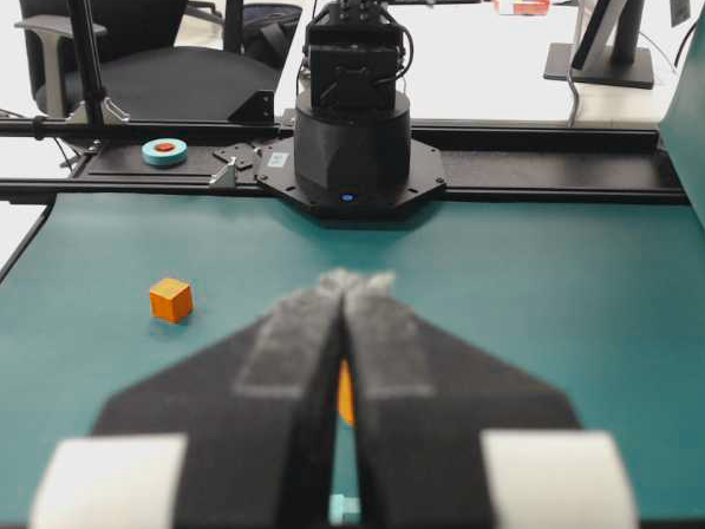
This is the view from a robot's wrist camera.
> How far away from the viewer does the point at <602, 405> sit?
approx. 3.5 inches
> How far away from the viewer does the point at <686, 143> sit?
approx. 32.2 inches
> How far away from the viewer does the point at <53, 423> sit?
approx. 3.4 inches
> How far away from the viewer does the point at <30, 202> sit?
approx. 32.0 inches
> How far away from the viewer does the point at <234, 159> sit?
approx. 33.8 inches
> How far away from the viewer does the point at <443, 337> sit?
approx. 4.8 inches
